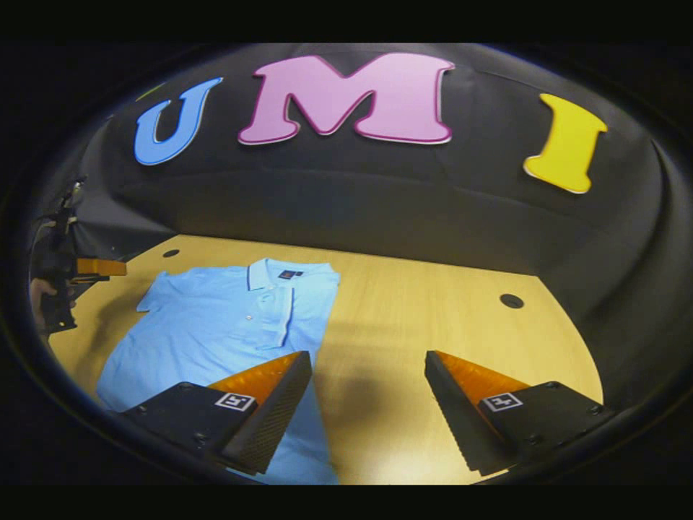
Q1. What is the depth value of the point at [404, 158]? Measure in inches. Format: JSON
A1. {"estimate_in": 13.2}

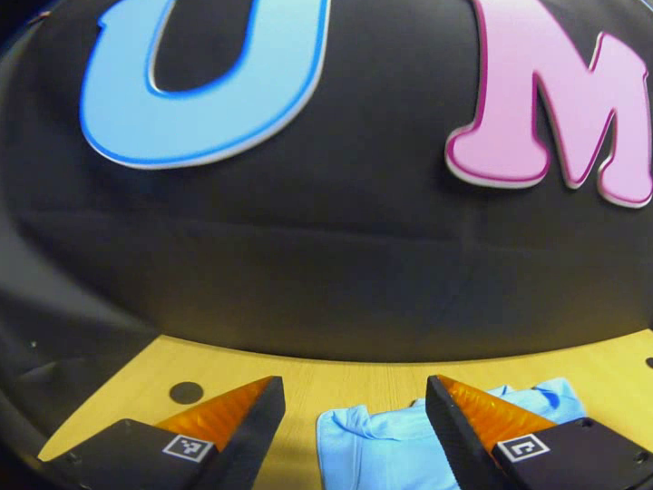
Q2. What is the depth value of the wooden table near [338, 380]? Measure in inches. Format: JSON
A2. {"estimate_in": 15.1}

